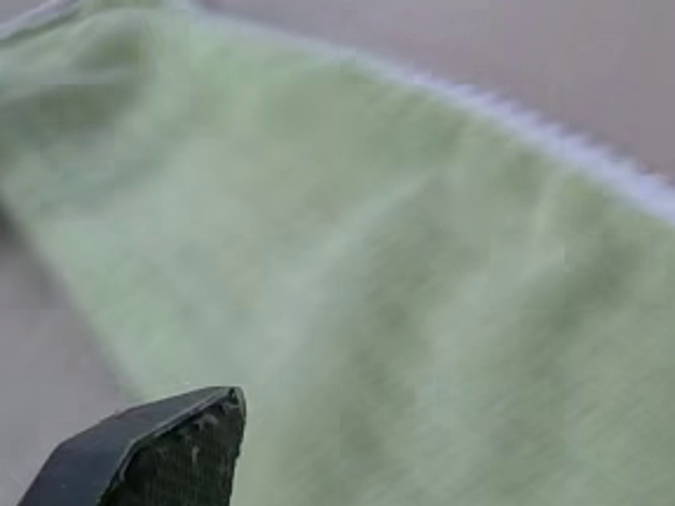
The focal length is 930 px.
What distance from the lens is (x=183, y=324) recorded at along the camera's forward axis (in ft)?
0.85

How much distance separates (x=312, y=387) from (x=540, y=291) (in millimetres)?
57

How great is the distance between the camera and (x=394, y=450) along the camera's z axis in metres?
0.19

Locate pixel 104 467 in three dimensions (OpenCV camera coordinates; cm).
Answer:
(-1.8, 1.7, 7.5)

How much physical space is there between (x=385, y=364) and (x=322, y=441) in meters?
0.02

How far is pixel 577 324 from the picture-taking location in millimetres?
186

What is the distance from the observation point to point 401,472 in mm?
182

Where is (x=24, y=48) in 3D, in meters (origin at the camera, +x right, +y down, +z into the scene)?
(-0.134, -0.088, 0.438)

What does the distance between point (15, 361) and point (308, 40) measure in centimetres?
15.7

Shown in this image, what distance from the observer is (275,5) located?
0.39 metres

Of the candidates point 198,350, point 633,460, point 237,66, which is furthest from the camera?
point 237,66

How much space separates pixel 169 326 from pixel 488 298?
0.10 metres

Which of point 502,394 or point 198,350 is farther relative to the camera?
point 198,350

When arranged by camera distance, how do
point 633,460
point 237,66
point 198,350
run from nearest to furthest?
point 633,460
point 198,350
point 237,66

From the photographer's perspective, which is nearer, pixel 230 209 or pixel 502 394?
pixel 502 394

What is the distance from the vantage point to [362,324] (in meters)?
0.22

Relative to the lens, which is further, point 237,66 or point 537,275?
point 237,66

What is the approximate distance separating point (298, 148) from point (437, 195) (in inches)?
2.43

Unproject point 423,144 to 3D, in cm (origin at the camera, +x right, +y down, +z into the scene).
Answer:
(2.4, -3.0, 26.2)

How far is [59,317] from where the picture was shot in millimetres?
297

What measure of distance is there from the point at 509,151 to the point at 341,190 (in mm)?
50

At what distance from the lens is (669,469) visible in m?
0.15

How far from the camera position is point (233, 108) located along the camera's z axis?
0.33 metres
